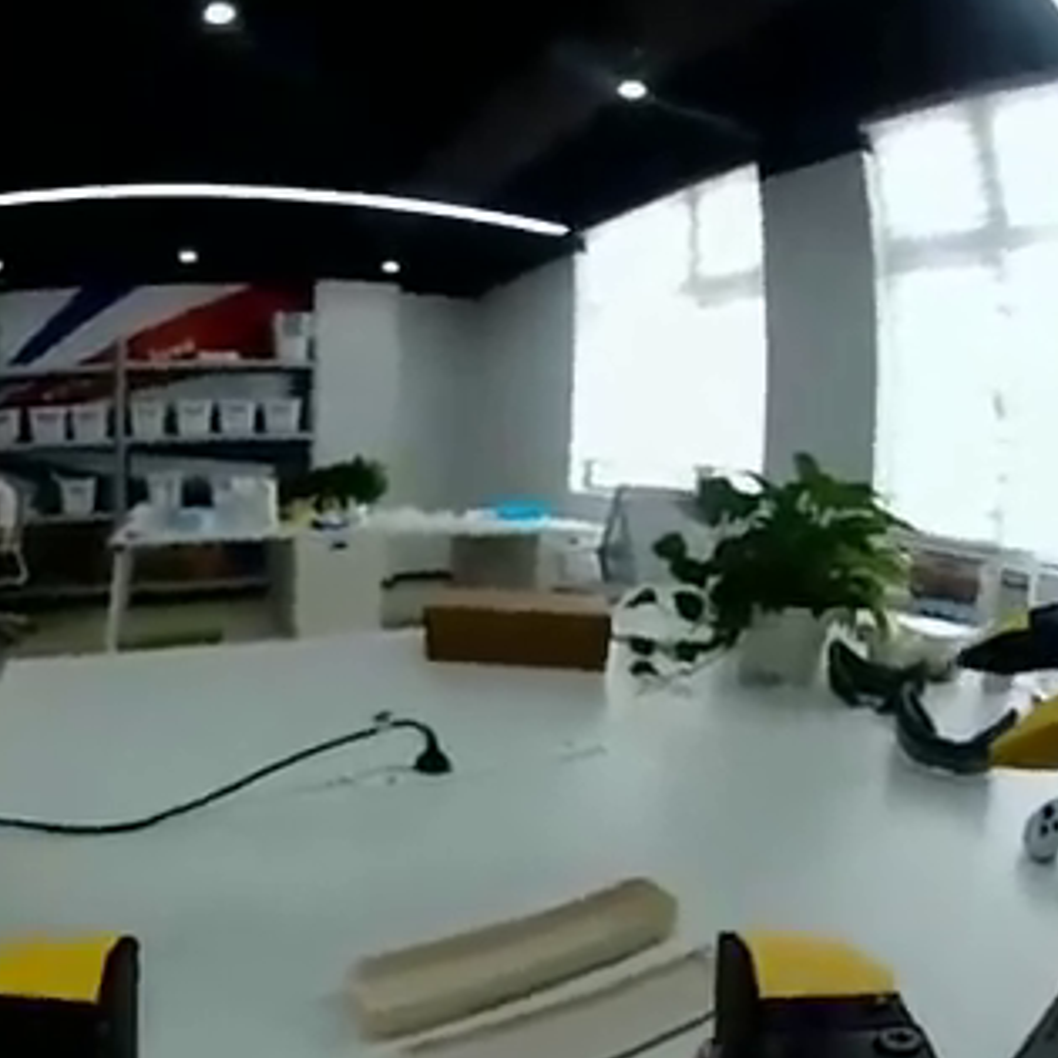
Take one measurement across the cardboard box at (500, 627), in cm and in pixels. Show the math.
Actual size ≈ 30.0 cm
Edges: (424, 623), (608, 633)
Size in pixels = √((608 − 424)² + (633 − 623)²) = 184 px
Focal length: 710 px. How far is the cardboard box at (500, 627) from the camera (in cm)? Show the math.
Distance = focal length × actual size / size in pixels = 710 × 30.0 / 184 = 115.8 cm
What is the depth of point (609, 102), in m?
3.03
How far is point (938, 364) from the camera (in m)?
2.34
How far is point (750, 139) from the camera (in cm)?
304.2
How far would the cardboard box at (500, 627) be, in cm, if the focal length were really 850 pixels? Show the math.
Distance = focal length × actual size / size in pixels = 850 × 30.0 / 184 = 138.6 cm
